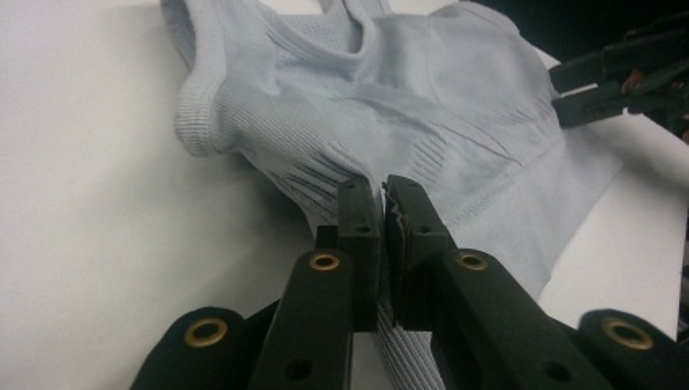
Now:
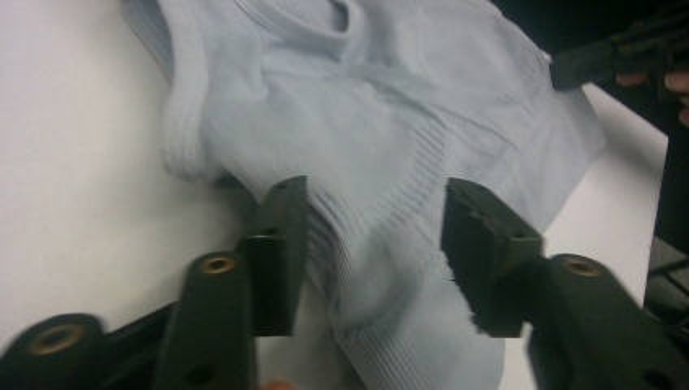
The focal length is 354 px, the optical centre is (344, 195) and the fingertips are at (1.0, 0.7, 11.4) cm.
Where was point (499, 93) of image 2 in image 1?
[510, 110]
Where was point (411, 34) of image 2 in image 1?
[422, 56]
